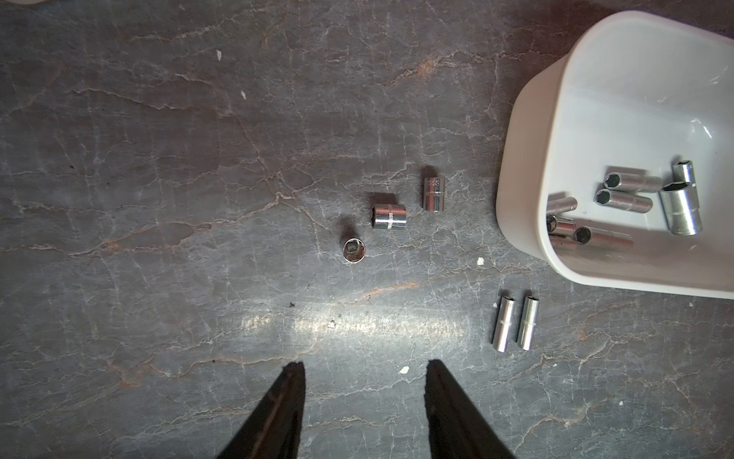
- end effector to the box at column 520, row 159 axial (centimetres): 13
